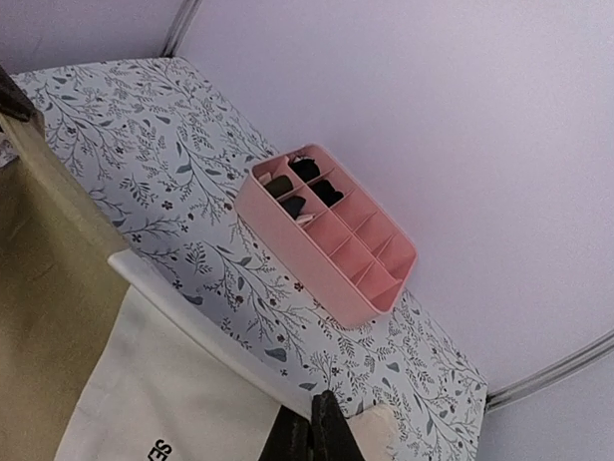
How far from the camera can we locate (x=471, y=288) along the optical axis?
0.63m

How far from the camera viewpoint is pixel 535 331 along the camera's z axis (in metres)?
0.58

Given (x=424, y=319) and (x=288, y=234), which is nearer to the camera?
(x=288, y=234)

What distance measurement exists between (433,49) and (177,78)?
0.54m

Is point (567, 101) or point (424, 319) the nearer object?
point (567, 101)

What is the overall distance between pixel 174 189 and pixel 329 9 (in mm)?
442

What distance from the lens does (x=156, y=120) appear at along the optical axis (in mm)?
562

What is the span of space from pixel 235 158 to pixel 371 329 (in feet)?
1.32

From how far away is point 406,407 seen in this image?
49.5cm

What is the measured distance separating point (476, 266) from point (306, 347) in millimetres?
375

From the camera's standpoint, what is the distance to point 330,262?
1.556 feet

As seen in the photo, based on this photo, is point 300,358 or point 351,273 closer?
point 300,358

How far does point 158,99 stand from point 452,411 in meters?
0.84

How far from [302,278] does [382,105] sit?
0.34 metres

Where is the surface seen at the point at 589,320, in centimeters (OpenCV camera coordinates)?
(57.9, 18.5, 51.2)

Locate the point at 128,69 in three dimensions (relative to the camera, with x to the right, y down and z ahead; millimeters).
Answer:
(-380, -341, 597)

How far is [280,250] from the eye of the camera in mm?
524

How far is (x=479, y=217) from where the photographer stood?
572 millimetres

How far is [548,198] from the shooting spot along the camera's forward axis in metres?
0.49

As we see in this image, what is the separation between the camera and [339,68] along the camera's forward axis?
1.963 feet

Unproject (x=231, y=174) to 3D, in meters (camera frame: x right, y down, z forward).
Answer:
(-0.135, -0.101, 0.594)
